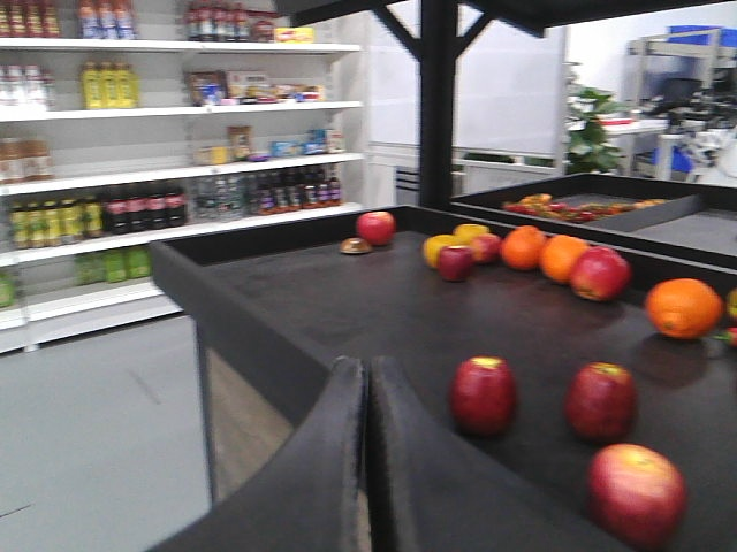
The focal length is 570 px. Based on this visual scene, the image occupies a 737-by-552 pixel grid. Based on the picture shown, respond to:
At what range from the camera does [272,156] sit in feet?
10.610

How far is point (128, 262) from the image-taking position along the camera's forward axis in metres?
2.932

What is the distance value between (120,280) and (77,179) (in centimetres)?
56.7

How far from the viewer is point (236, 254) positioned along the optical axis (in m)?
1.337

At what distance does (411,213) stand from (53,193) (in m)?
1.981

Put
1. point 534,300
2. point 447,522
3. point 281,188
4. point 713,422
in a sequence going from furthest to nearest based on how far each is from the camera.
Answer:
point 281,188 > point 534,300 > point 713,422 > point 447,522

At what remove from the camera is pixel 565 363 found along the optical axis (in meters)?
0.780

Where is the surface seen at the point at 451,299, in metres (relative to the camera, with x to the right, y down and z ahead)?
(0.161, 0.073, 1.039)

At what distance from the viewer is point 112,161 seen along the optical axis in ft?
9.503

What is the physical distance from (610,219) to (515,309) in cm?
61.8

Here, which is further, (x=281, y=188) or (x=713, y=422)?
(x=281, y=188)

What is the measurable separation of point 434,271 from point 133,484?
42.76 inches

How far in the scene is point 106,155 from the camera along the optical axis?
2.873 meters

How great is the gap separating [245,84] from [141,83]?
0.537 meters

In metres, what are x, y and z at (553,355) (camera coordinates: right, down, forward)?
(0.267, 0.136, 0.804)

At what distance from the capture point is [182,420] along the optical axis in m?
1.940

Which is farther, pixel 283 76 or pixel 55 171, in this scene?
pixel 283 76

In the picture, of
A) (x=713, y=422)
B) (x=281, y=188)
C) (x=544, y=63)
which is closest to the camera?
(x=713, y=422)

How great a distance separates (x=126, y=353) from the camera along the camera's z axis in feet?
8.138

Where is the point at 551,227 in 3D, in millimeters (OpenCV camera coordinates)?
(436, -77, 1329)

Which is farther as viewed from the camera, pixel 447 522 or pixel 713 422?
pixel 713 422

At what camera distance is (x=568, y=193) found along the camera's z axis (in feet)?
6.530

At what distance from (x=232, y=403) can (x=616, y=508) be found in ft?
2.821
